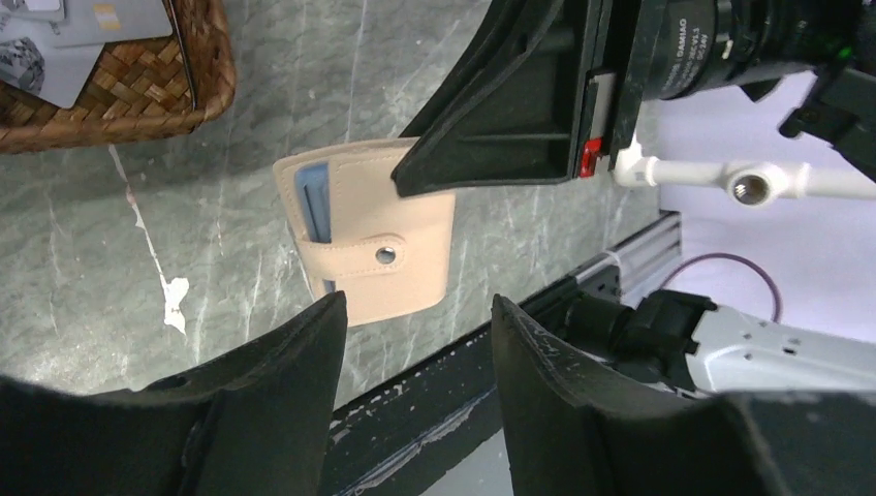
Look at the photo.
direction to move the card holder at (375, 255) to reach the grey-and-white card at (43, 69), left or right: left
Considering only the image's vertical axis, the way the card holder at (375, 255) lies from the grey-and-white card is down.
